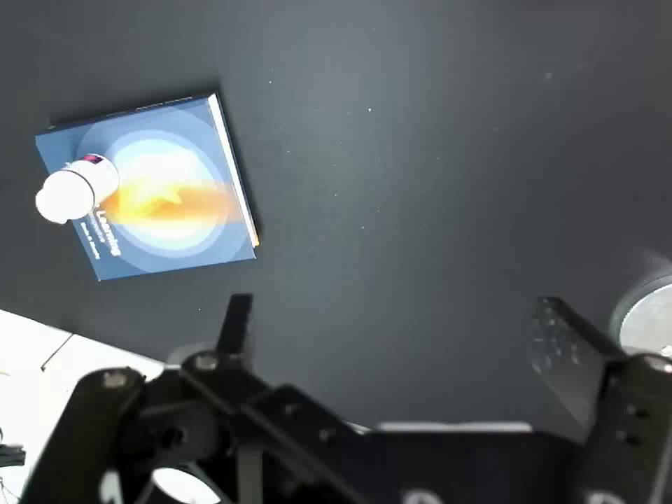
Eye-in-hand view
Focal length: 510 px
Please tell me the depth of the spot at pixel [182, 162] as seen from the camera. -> 61.4 cm
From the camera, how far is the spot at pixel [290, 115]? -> 61.7 cm
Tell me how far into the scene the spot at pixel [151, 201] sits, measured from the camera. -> 64.1 cm
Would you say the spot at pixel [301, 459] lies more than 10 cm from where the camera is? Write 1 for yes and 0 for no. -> 0
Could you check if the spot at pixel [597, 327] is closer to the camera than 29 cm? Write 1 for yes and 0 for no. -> 0
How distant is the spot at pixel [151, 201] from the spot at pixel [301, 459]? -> 61.4 cm
